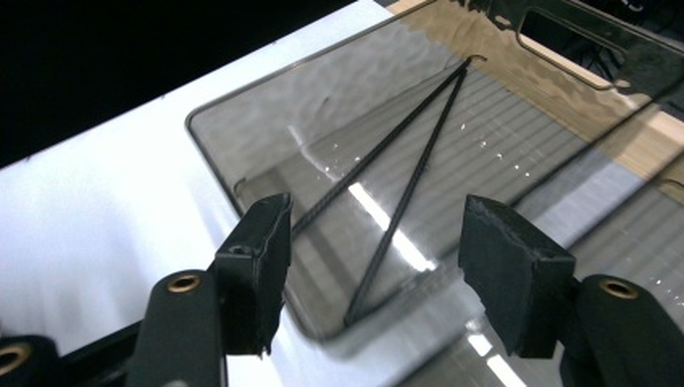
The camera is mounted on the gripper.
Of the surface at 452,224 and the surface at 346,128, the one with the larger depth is the surface at 346,128.
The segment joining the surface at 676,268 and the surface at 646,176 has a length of 0.07 m.
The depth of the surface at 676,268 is 0.21 m.
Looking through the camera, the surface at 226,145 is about 0.24 m away.
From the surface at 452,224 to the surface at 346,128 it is 0.12 m.
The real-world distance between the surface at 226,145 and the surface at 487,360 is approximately 0.21 m.
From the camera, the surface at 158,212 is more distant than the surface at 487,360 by 0.08 m.
